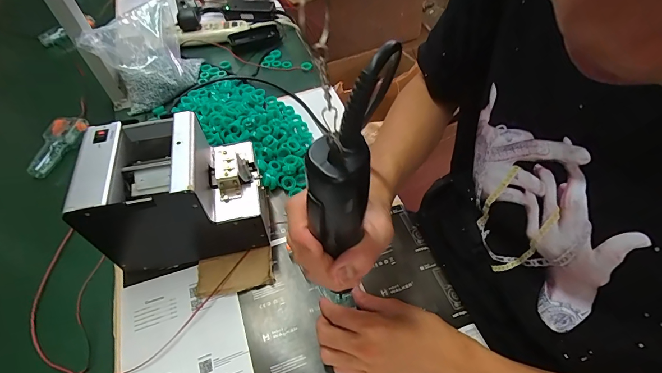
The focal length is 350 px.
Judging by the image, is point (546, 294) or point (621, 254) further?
point (546, 294)

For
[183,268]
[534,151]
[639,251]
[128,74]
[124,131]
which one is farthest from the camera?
[128,74]

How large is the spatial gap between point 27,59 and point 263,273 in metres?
0.931

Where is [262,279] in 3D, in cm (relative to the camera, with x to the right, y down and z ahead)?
(-8.6, 11.6, 44.3)

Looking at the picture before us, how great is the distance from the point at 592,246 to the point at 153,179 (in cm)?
42.1

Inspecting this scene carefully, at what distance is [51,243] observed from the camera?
0.878 meters

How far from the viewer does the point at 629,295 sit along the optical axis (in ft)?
0.880

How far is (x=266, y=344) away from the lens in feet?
1.317

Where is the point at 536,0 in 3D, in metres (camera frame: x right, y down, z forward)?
(0.164, -0.148, 0.281)

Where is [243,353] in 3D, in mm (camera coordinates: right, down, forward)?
(-98, 187, 395)

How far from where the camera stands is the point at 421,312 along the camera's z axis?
0.369 metres

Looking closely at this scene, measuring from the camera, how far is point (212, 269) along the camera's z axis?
0.451 m

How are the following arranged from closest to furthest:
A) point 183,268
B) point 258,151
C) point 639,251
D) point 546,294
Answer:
point 639,251 < point 546,294 < point 183,268 < point 258,151

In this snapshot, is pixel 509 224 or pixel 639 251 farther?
pixel 509 224

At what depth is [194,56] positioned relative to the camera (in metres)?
0.757

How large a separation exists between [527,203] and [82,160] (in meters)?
0.461

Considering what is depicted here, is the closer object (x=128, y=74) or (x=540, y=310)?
(x=540, y=310)

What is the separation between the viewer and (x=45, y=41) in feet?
2.628

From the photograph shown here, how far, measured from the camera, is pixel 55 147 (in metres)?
0.583

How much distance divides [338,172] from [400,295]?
29.7 centimetres

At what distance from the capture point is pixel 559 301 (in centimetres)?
34.3

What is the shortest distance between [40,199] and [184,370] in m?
0.747

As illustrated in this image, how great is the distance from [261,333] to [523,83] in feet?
1.230
